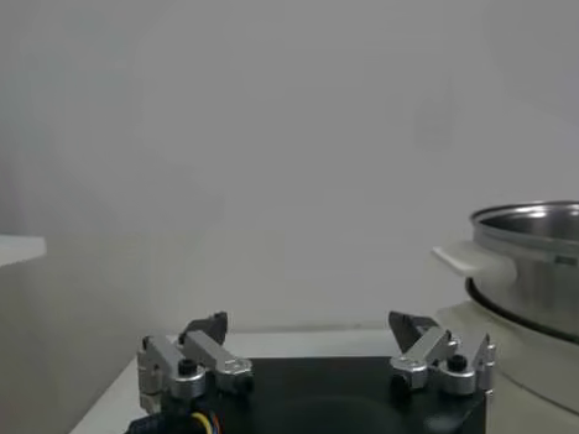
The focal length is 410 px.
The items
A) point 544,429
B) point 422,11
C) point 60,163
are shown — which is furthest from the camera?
point 60,163

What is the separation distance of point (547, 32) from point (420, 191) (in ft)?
0.939

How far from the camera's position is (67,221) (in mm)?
667

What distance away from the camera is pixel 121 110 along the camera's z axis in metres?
0.634

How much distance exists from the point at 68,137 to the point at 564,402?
70.4 cm

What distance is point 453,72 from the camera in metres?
0.610

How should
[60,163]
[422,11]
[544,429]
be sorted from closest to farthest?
[544,429] → [422,11] → [60,163]

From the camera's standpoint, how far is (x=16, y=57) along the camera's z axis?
626 millimetres

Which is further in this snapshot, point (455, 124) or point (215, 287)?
point (215, 287)

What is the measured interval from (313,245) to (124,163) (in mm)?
329

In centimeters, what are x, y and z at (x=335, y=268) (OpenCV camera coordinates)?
(7.5, 8.5, 66.7)

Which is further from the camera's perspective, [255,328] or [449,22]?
[255,328]

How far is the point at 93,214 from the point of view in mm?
663

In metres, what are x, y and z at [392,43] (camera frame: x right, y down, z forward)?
(0.152, -0.254, 0.607)

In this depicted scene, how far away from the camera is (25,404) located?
72.7cm

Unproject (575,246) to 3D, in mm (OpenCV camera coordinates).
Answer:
(193, 20, 275)

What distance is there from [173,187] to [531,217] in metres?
0.500

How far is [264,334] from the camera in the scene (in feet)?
2.172

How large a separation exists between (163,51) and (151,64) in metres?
0.028

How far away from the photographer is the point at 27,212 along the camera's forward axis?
0.666 metres

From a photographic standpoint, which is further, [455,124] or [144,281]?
[144,281]

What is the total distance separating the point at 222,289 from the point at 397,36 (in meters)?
0.478

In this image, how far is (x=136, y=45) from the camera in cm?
61.7
